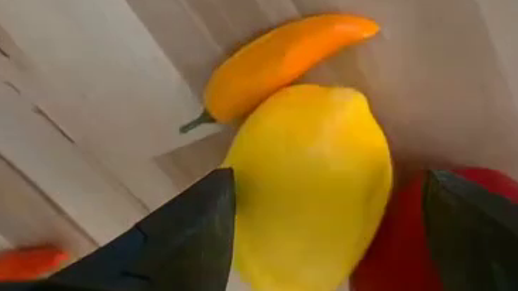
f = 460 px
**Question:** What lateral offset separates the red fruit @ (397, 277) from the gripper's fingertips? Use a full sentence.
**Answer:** The lateral move that lines the hand up with the red fruit @ (397, 277) is 1.6 centimetres to the right.

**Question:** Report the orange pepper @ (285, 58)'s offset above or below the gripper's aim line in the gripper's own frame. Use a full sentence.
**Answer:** In the end effector's frame, the vertical correction needed to align with the orange pepper @ (285, 58) is 2.4 centimetres up.

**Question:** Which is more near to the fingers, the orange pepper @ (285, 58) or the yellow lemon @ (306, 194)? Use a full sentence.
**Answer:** Among the orange pepper @ (285, 58) and the yellow lemon @ (306, 194), the end effector's fingertips are closer to the yellow lemon.

